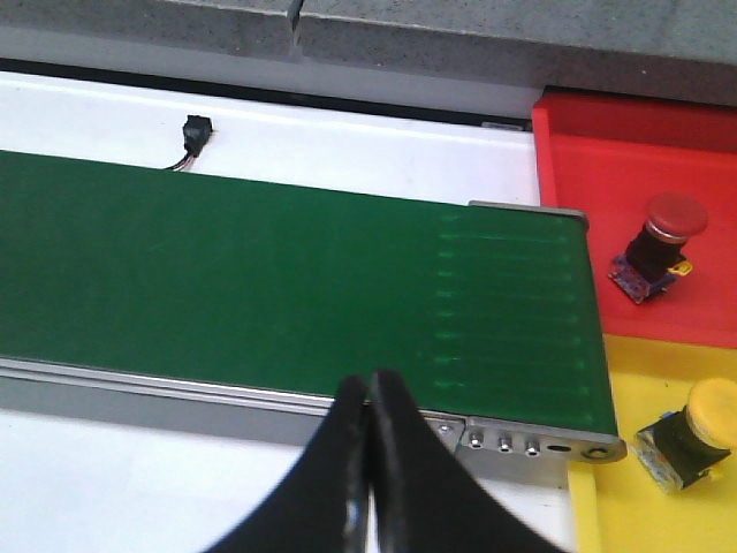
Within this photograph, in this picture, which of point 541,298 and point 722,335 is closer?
point 541,298

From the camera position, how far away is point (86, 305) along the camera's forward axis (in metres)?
0.316

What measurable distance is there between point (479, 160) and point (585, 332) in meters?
0.230

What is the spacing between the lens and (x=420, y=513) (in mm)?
68

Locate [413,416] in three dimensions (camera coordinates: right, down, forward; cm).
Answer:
(0.8, 2.6, 9.5)

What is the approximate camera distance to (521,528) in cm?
6.5

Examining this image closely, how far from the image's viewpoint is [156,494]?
0.326 m

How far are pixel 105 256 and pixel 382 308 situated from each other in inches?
6.58

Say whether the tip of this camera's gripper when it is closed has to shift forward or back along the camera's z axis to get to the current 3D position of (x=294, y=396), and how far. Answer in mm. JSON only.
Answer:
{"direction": "forward", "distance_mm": 175}

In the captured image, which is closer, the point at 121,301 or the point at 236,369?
the point at 236,369

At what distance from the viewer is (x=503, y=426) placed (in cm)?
28.3

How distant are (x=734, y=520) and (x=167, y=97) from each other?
1.793 feet

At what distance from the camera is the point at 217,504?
1.064ft

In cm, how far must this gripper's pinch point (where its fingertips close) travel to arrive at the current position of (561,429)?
19.8

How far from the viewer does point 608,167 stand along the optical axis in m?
0.510

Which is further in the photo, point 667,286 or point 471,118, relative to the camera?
point 471,118

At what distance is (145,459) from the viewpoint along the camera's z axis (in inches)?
13.31

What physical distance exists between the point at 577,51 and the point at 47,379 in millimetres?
439

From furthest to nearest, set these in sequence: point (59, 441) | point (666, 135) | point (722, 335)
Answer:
point (666, 135)
point (722, 335)
point (59, 441)

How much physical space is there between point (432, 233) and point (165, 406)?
187 mm

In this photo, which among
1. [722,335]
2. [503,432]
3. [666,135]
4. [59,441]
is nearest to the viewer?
[503,432]

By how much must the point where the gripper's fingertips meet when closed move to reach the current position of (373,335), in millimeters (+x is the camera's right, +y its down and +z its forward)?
(2, 8, 196)

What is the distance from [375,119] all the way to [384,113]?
13 mm

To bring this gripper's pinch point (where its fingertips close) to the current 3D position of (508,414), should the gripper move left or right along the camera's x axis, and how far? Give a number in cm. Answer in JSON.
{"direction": "right", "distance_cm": 6.9}

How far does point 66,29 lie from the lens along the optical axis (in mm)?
502

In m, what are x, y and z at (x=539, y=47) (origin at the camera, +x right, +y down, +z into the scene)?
(0.141, -0.174, 0.461)

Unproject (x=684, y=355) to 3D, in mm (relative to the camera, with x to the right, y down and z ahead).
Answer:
(205, 59, 368)
